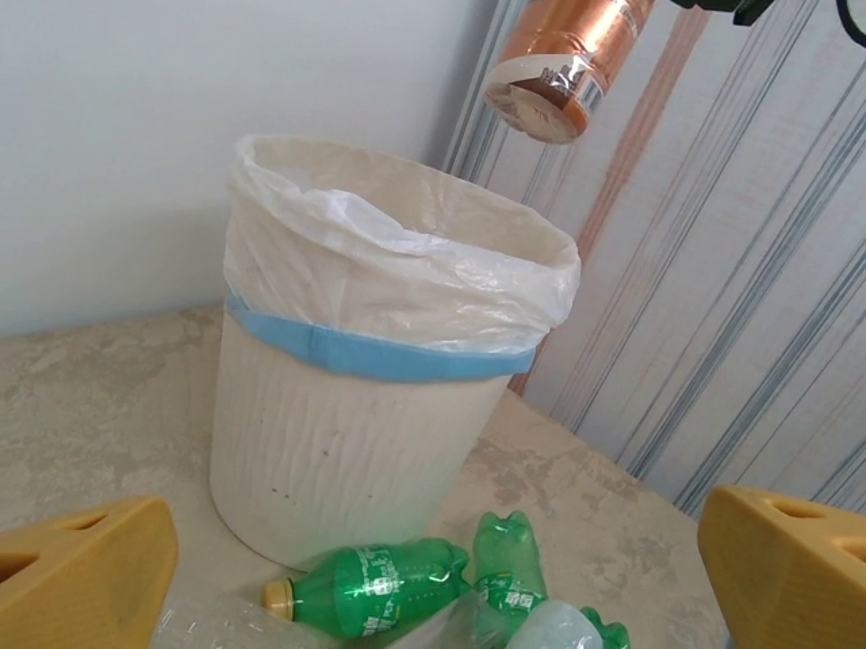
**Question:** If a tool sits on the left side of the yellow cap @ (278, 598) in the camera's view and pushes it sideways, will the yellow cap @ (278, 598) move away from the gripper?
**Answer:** No.

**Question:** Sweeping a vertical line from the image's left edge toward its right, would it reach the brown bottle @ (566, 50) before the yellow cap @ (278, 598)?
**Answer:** No.

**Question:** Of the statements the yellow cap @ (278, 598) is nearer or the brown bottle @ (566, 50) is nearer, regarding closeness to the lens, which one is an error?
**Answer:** The yellow cap is nearer.

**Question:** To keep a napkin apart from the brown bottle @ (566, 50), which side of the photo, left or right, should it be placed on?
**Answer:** Left.

